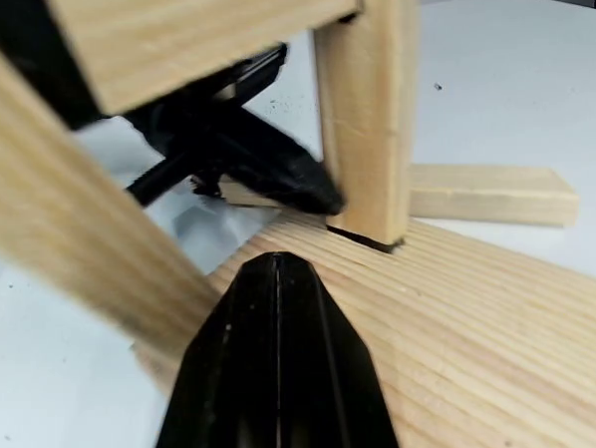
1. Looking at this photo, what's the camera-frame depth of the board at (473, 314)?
11.9 centimetres
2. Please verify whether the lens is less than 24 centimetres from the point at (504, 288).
yes
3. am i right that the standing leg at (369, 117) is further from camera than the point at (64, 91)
yes
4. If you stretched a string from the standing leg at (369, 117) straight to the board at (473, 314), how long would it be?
8.7 centimetres
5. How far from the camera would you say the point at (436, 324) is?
11.7 centimetres
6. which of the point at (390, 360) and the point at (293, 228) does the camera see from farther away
the point at (293, 228)
